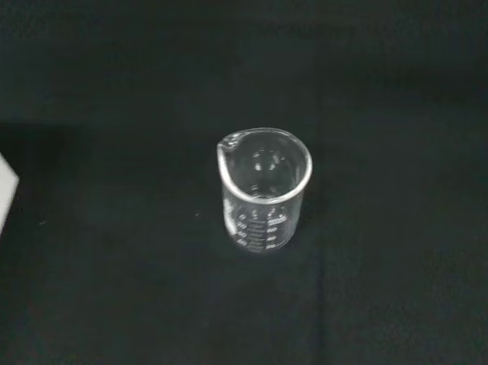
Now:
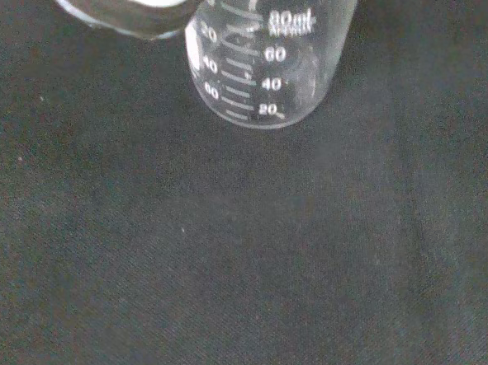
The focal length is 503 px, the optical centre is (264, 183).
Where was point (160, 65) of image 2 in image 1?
[200, 226]
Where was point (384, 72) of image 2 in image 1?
[317, 232]
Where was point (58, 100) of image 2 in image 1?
[148, 246]
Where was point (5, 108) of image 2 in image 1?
[122, 250]
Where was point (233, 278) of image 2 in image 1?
[231, 344]
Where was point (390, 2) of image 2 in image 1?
[326, 189]
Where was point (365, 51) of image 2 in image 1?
[308, 219]
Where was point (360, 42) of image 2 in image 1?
[306, 214]
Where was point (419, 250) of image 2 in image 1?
[325, 333]
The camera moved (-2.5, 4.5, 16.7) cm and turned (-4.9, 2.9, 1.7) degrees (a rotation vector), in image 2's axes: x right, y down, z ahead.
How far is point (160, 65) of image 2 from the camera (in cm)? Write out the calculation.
Match in image 1: (200, 226)
Lens distortion: small
Without the rotation = (200, 226) rotated by (4.9, -2.9, -1.7) degrees = (175, 185)
Parallax in y = 185 − 65 = 120 px
Pixels from centre = 185 − 183 = 2 px
Depth = (focal length × move down − pixels from centre × move ahead) ÷ parallax = (503 × 4.5 − 2 × 16.7) ÷ 120 = (2263.5 − 33.4) ÷ 120 = 2230.1 ÷ 120 = 18.6 cm
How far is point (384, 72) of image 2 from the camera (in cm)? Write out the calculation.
Match in image 1: (317, 232)
Lens distortion: small
Without the rotation = (317, 232) rotated by (4.9, -2.9, -1.7) degrees = (292, 188)
Parallax in y = 188 − 72 = 116 px
Pixels from centre = 188 − 183 = 5 px
Depth = (focal length × move down − pixels from centre × move ahead) ÷ parallax = (503 × 4.5 − 5 × 16.7) ÷ 116 = (2263.5 − 83.5) ÷ 116 = 2180 ÷ 116 = 18.8 cm
